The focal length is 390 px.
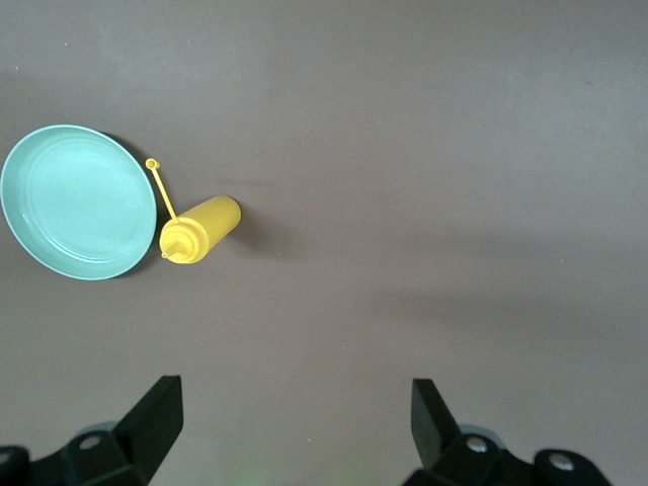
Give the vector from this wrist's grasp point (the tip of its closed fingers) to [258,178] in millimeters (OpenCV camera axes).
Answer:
(-75, -144, 336)

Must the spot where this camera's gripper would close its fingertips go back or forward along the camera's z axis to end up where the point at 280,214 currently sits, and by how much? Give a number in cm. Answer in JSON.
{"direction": "forward", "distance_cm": 34.7}

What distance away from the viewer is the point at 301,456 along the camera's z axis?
618mm

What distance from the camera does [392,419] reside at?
593 millimetres

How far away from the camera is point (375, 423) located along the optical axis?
1.954ft

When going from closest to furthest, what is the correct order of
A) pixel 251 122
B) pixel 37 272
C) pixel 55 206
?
pixel 251 122, pixel 55 206, pixel 37 272

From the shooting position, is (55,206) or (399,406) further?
(399,406)

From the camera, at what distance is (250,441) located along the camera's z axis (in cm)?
61.3

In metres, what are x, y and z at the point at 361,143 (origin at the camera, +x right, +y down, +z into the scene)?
(0.044, -0.125, 0.483)

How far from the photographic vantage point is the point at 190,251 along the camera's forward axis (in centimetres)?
37.3

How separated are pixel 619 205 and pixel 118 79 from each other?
2.111 ft

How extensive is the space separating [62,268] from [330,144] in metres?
0.39

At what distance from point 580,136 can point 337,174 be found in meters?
0.30

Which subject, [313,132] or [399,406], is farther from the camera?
[399,406]

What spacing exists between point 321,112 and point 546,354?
457 mm

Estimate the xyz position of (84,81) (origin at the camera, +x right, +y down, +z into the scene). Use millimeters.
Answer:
(-296, -200, 475)

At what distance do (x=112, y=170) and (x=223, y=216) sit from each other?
17.1 cm

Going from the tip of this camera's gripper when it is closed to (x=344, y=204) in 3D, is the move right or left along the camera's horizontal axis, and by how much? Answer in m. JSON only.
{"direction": "right", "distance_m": 0.034}

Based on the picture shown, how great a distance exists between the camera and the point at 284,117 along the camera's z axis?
1.570ft

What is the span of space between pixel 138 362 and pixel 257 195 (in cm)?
31.7

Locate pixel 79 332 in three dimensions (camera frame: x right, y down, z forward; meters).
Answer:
(-0.363, 0.129, 0.570)

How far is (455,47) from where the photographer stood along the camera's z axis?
45.0cm

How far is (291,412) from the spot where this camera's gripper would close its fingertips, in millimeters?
476

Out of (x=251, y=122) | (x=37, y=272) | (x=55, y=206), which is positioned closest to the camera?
(x=251, y=122)

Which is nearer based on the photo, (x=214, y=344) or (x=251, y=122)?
(x=251, y=122)

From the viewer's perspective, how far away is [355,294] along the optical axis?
0.54 meters

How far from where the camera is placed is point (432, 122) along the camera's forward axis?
0.47 metres
